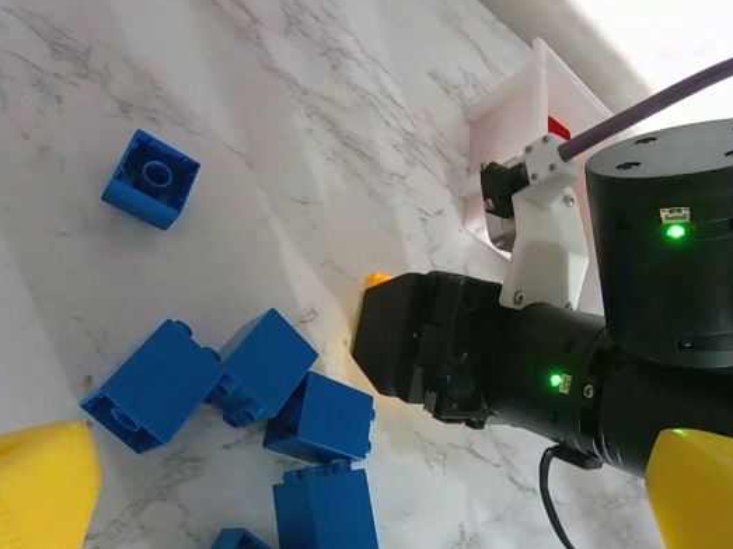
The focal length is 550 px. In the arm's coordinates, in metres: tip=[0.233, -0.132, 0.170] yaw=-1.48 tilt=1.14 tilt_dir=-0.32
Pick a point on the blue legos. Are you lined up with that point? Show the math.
Blue legos: at (321, 419)
Spot straight below the gripper: (98, 505)
Offset right in the picture ≈ 0.078 m
Offset up in the picture ≈ 0.040 m
Picture right, in the arm's axes = (cos(yaw), sin(yaw)) = (cos(-1.48), sin(-1.48)) = (0.091, -0.996)
Picture up, in the arm's axes = (-sin(yaw), cos(yaw)) = (0.996, 0.091)
Move = offset right · picture right + offset up · picture up = 0.078 · (0.091, -0.996) + 0.040 · (0.996, 0.091) = (0.047, -0.074) m
Target = tip + move = (0.233, -0.132) + (0.047, -0.074) = (0.280, -0.206) m
Distance to move = √(0.047² + (-0.074)²) = 0.088 m
Lined up (within 0.02 m)? 0.088 ≥ 0.02, so no
